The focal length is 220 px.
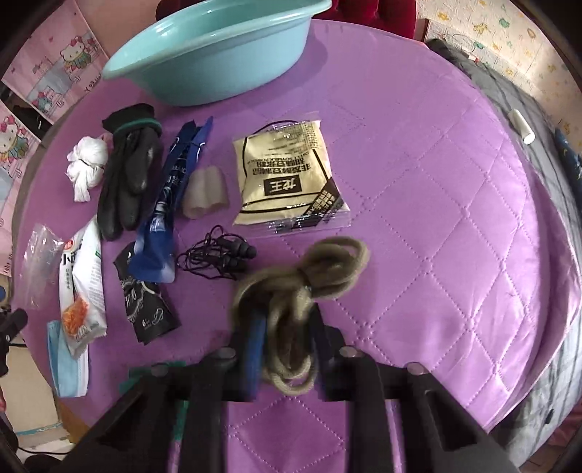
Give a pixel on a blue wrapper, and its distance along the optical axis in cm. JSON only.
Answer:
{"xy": [174, 189], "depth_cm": 15.1}

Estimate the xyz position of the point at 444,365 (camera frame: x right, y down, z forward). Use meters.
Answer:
(0.110, 0.079, 0.113)

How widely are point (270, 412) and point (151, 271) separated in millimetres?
129

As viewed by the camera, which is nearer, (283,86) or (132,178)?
(132,178)

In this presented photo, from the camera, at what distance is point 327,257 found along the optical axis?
0.367 feet

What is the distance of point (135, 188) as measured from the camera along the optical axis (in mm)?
146

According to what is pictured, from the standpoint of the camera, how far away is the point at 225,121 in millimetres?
187

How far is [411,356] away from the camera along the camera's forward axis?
0.120 m

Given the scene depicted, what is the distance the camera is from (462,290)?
0.123 m

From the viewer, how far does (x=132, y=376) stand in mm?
133

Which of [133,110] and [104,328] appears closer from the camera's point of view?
[104,328]

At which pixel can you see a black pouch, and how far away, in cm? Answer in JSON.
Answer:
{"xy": [145, 305], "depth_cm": 13.0}

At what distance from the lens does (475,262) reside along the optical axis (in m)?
0.126

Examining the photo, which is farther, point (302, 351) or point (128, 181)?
point (128, 181)

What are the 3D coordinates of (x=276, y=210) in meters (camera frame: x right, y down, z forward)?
(-0.006, -0.026, 0.140)

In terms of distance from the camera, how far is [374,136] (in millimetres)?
162

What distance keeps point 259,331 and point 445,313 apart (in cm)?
12.5

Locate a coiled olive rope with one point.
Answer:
(312, 276)

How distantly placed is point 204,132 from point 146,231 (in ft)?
0.343

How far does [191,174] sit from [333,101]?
15.0 cm

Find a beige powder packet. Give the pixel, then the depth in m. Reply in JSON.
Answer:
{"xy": [287, 170], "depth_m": 0.147}
